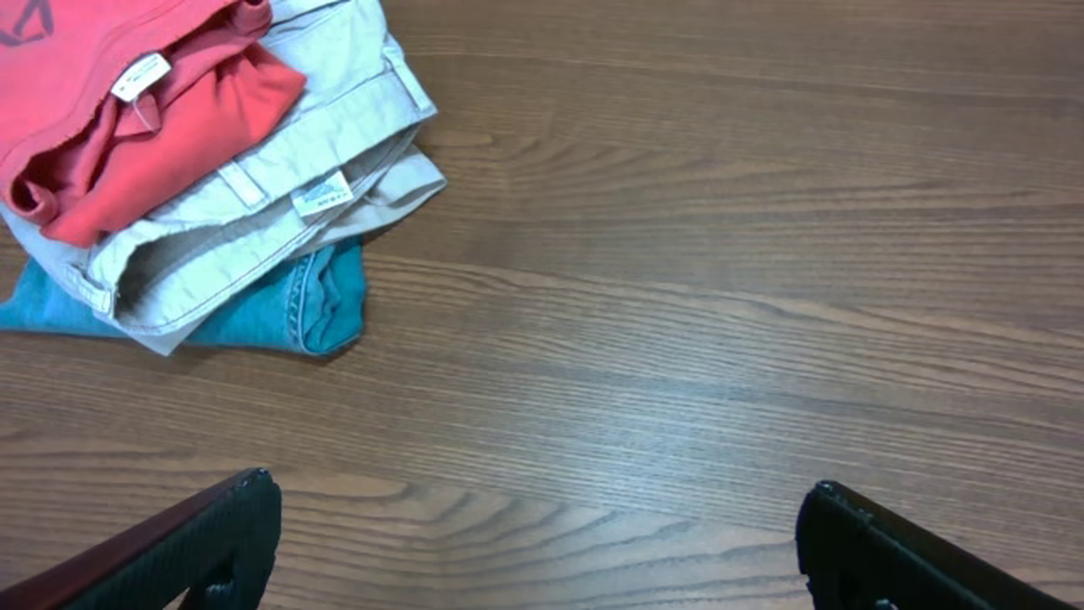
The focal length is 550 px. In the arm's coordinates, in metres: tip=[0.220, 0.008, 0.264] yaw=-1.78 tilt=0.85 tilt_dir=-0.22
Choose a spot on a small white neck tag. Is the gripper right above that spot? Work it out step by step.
Small white neck tag: pixel (144, 73)
Where the gripper would land: (537, 526)
Error right in the picture: about -0.212 m
Error up in the picture: about 0.220 m
Picture right, in the arm's axes = (cos(yaw), sin(yaw)) = (cos(-1.78), sin(-1.78)) = (-0.208, -0.978)
Picture up, in the arm's axes = (-sin(yaw), cos(yaw)) = (0.978, -0.208)
Move = error right * picture right + error up * picture up = -0.212 * (-0.208, -0.978) + 0.220 * (0.978, -0.208) = (0.259, 0.162) m
Goal = tip + move = (0.220, 0.008) + (0.259, 0.162) = (0.479, 0.170) m
Distance to move = sqrt(0.259^2 + 0.162^2) = 0.305 m
Lined up (within 0.02 m)? 0.305 >= 0.02, so no
